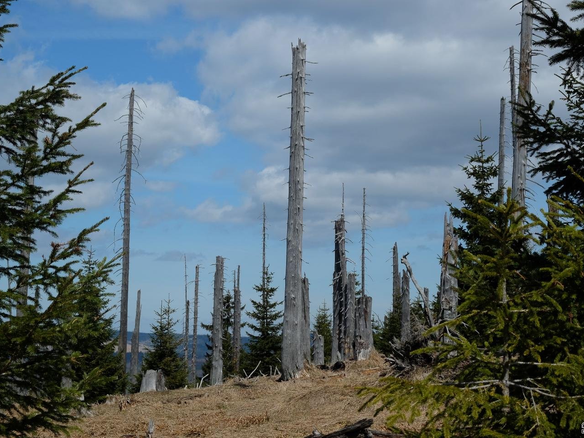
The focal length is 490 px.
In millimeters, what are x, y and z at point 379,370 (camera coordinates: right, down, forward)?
(2167, 3725, 12126)

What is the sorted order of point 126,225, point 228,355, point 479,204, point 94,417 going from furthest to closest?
point 228,355 → point 126,225 → point 479,204 → point 94,417

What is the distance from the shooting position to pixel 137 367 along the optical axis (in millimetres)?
27874

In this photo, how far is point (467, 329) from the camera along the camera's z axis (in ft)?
33.7

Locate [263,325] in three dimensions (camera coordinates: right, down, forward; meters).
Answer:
(-1.77, 6.79, 31.39)

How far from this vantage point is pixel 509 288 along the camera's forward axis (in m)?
5.46

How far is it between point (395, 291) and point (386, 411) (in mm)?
33790

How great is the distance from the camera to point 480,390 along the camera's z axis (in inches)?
116

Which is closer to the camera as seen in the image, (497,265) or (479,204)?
(497,265)

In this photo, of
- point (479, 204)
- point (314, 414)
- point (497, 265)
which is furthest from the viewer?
point (479, 204)

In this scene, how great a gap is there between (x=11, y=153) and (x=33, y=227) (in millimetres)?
1255

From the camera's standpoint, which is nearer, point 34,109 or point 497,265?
point 497,265

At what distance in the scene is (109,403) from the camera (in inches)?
524

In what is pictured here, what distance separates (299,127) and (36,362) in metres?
11.1

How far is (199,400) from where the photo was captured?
11.8 meters

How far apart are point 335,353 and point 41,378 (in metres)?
15.8

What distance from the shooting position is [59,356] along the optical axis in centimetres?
537

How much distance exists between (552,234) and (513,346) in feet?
3.10

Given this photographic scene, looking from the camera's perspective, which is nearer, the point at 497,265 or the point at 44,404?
the point at 497,265

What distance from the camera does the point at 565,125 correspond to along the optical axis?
23.4 feet

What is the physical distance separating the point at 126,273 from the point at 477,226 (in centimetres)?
2203

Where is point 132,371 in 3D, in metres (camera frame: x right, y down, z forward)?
(-8.63, 8.25, 26.98)

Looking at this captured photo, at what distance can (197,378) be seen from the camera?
113ft
